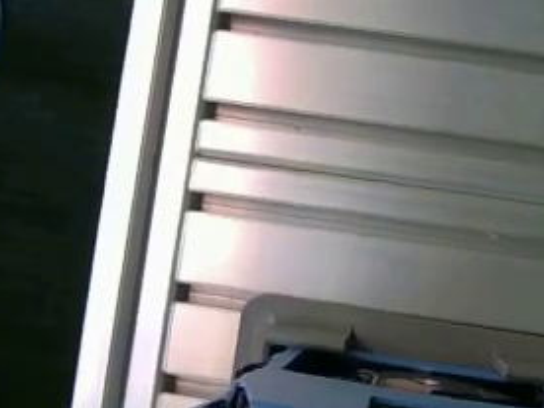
camera-to-point (397,393) distance (cm):
21.6
distance from camera to point (286,184) (cm):
33.8
camera depth of point (176,217) (cm):
34.5
depth reading for point (395,304) (cm):
32.6
point (265,288) z distance from camera (cm):
33.6
distance from camera to point (198,202) (cm):
34.9
